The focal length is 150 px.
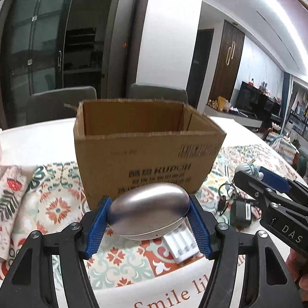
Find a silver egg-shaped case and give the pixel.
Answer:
(149, 211)

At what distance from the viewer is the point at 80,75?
245.0 cm

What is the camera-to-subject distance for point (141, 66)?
1201mm

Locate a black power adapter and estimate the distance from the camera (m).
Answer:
[241, 212], 0.236 m

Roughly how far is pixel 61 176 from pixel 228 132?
0.706 metres

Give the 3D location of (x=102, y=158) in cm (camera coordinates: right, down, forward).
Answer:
(-6.0, 0.5, 16.4)

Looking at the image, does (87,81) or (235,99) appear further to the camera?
(235,99)

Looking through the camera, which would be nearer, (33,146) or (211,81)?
(33,146)

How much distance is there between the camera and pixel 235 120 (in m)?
2.618

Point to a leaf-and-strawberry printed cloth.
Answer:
[1, 204]

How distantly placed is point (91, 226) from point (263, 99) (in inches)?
174.42

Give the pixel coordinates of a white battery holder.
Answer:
(181, 246)

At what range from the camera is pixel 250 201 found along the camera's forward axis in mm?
264

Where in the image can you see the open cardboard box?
(147, 151)

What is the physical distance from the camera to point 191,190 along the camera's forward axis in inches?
11.32

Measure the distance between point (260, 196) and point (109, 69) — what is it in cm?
162.1

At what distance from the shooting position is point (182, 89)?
2.753 feet

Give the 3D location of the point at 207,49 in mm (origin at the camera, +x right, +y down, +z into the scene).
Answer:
(1127, -2167, 2304)

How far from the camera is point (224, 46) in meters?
1.957

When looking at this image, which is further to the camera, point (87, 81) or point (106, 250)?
point (87, 81)

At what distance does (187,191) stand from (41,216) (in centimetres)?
29.3

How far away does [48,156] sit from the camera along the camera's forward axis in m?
0.317
